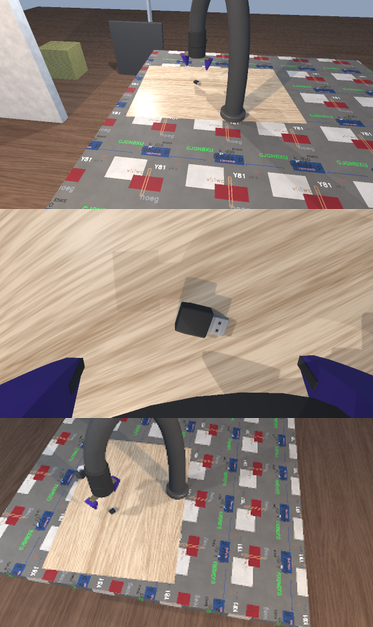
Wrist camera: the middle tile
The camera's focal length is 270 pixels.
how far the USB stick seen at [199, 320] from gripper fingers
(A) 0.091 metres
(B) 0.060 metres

B

